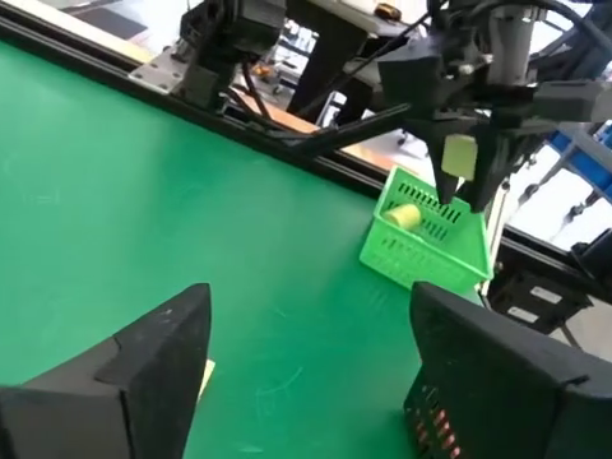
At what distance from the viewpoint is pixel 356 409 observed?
0.874 ft

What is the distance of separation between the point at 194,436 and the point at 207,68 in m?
0.386

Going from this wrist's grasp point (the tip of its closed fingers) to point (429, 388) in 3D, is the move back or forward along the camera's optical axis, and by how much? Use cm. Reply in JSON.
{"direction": "forward", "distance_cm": 13.9}

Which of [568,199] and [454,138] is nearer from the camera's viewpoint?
[454,138]

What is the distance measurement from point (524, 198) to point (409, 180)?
11.859 ft

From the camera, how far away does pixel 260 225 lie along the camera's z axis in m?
0.378

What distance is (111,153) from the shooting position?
36.0 cm

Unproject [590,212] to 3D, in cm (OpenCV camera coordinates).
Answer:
(243.8, -14.7, 376.2)

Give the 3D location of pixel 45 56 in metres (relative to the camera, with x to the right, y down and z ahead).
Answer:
(-0.293, -0.195, 0.437)

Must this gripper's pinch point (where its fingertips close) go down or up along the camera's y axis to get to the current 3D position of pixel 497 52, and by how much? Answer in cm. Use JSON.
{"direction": "up", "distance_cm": 13.7}

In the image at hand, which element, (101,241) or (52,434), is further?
(101,241)

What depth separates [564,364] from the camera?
6.6cm

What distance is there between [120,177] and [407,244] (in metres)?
0.254

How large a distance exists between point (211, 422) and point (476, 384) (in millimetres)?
177

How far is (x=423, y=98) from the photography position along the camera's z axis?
293 millimetres

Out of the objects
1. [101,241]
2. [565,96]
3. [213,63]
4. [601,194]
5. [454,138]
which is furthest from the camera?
[601,194]

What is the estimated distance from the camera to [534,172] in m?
3.873

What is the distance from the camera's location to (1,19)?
43.4 centimetres

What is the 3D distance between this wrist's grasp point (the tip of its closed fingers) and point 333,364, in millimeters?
193

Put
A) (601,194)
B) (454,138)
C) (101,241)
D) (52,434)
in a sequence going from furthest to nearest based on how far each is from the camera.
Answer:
(601,194)
(454,138)
(101,241)
(52,434)

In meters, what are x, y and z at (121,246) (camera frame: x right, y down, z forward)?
(-0.131, 0.012, 0.282)

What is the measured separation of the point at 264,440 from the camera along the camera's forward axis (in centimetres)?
22.2

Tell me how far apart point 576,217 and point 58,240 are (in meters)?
4.252

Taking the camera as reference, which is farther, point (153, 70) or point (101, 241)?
point (153, 70)

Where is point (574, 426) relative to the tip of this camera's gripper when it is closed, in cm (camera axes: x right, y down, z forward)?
(3.6, 0.6, -5.2)

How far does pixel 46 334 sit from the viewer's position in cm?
21.0

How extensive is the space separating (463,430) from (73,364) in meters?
0.073
